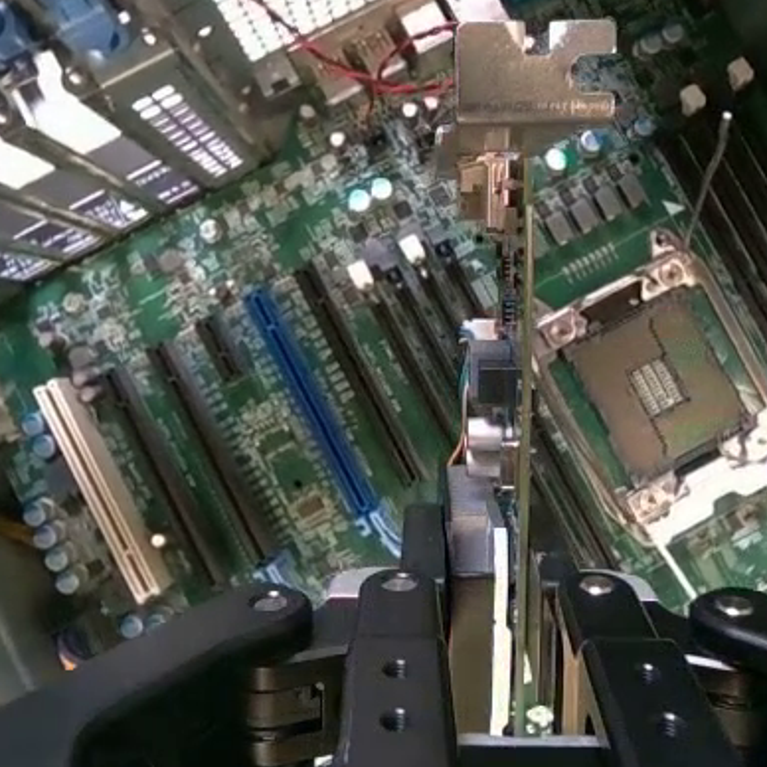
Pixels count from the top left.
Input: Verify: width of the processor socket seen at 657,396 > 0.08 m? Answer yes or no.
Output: No
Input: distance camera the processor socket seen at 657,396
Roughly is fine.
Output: Approx. 0.29 m
